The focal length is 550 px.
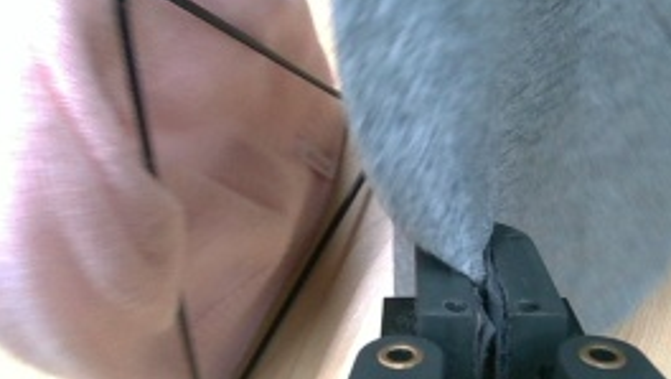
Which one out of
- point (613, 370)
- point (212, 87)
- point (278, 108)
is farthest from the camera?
point (278, 108)

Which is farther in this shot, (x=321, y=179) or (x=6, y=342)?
(x=321, y=179)

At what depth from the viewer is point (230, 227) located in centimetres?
22.2

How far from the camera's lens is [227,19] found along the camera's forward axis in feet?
0.603

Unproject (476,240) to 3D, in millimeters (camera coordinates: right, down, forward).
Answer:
(24, 9, 92)

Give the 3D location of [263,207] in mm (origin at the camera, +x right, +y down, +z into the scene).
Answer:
(-30, 8, 242)

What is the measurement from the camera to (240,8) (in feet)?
0.611

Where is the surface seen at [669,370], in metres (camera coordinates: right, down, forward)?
(0.153, 0.082, 0.229)

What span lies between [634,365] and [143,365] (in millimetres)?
172

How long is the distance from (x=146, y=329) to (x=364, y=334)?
0.395 feet

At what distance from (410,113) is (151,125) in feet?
0.342

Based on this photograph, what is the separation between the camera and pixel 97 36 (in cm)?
13.6

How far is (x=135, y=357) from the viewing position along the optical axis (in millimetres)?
187

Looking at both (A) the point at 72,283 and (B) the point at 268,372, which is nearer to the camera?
(A) the point at 72,283

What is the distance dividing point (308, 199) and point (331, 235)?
0.085ft

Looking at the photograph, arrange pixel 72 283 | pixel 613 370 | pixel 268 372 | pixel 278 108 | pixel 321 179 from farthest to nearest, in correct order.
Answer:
1. pixel 321 179
2. pixel 268 372
3. pixel 278 108
4. pixel 72 283
5. pixel 613 370

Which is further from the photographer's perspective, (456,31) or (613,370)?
(456,31)

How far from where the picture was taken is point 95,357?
0.171m

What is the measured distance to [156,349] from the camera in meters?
0.194

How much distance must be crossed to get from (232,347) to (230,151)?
0.307 feet

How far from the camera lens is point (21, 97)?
129mm

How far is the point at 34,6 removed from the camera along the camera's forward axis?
0.127 metres

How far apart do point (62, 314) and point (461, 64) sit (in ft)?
0.405
